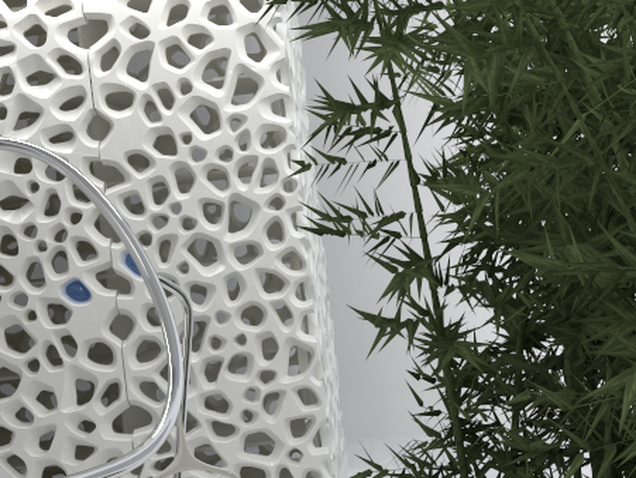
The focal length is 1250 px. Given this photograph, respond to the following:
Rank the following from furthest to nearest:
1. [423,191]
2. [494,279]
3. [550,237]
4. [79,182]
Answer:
[423,191] → [79,182] → [494,279] → [550,237]

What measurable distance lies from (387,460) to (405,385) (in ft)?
3.09

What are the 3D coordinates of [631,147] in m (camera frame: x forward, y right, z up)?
(2.60, 0.66, 0.19)

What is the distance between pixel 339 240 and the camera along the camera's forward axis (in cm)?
862

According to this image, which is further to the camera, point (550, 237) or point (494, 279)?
point (494, 279)

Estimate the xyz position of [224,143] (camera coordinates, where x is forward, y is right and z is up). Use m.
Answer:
(6.37, -0.47, 0.49)

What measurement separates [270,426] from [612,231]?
3.98 meters

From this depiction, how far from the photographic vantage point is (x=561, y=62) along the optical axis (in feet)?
8.35

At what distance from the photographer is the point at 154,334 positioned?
253 inches

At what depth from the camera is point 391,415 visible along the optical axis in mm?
8610

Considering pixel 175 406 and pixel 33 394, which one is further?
pixel 33 394

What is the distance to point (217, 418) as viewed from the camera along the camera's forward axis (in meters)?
6.41

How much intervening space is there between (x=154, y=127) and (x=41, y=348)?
4.20ft

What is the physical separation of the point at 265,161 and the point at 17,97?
131 centimetres

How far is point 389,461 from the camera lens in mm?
7693

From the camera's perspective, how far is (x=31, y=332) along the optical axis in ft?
21.2

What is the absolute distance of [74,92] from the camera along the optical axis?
646 centimetres

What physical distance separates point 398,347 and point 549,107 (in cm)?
543

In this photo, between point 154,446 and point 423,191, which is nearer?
point 154,446

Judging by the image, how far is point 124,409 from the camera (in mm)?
6490

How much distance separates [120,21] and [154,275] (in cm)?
178

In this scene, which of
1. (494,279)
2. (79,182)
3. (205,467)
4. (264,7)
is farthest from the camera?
(264,7)

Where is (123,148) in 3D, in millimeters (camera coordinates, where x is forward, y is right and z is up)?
(6412, -988, 459)
